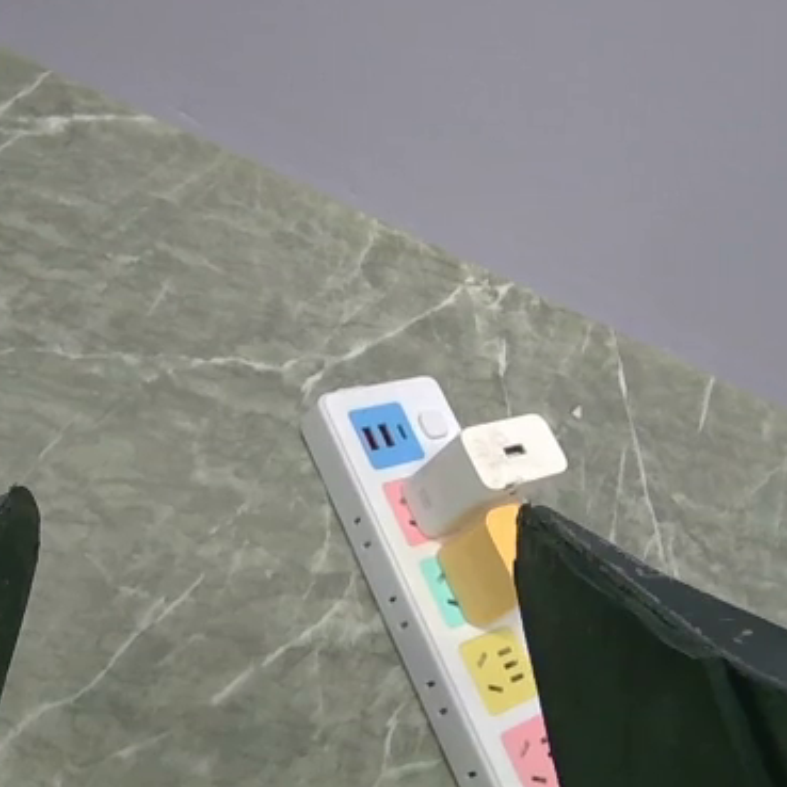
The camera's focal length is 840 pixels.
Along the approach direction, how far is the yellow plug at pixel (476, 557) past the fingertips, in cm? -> 11.2 centimetres forward.
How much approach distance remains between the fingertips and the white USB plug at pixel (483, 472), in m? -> Estimated 0.135 metres.
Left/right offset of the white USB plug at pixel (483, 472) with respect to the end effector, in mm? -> It comes to 81 millimetres to the right.
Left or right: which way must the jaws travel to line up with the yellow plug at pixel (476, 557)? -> Right, I think.
